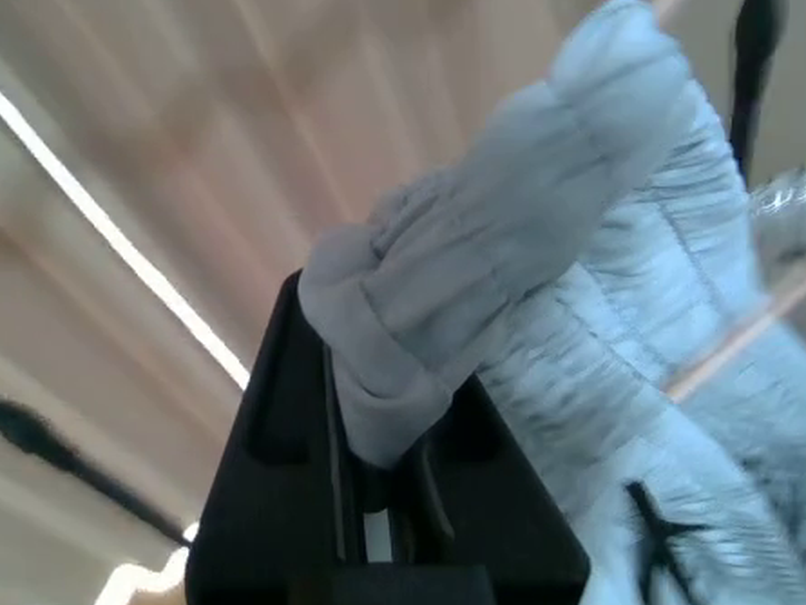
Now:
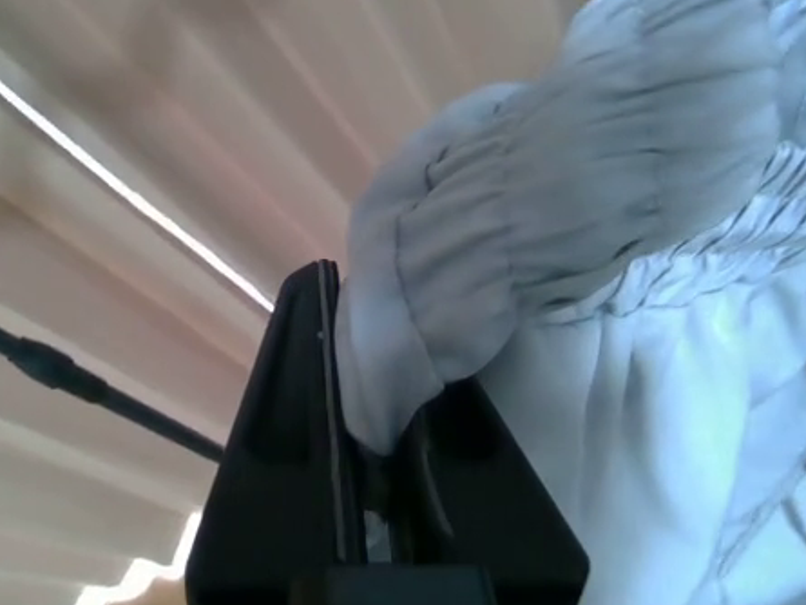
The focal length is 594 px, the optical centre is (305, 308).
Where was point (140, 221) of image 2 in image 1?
[137, 277]
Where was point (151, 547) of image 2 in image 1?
[77, 591]
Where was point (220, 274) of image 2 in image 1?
[204, 337]
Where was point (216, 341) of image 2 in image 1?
[187, 398]
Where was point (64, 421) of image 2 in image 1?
[17, 457]
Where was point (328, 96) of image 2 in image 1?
[342, 190]
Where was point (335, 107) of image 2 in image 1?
[347, 201]
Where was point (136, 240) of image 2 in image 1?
[130, 293]
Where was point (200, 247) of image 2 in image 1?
[190, 309]
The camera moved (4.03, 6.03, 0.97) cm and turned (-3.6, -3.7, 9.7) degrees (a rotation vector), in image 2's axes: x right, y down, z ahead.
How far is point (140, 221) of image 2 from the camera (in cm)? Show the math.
In image 1: (137, 277)
Lens distortion: small
With the camera's turn undone = (137, 277) rotated by (3.6, 3.7, -9.7) degrees = (171, 266)
Parallax in y = 266 - 221 = 45 px
Pixels from centre = 266 - 308 = -42 px
Depth = (focal length · move down - pixels from centre · move ahead) / parallax = (594 · 6.03 - (-42) · 0.97) / 45 = (3581.82 - (-40.74)) / 45 = 3622.56 / 45 = 80.5 cm
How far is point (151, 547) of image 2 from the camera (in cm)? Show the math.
In image 1: (77, 591)
Lens distortion: small
With the camera's turn undone = (77, 591) rotated by (3.6, 3.7, -9.7) degrees = (171, 571)
Parallax in y = 571 - 547 = 24 px
Pixels from centre = 571 - 308 = 263 px
Depth = (focal length · move down - pixels from centre · move ahead) / parallax = (594 · 6.03 - 263 · 0.97) / 24 = (3581.82 - 255.11) / 24 = 3326.71 / 24 = 138.6 cm
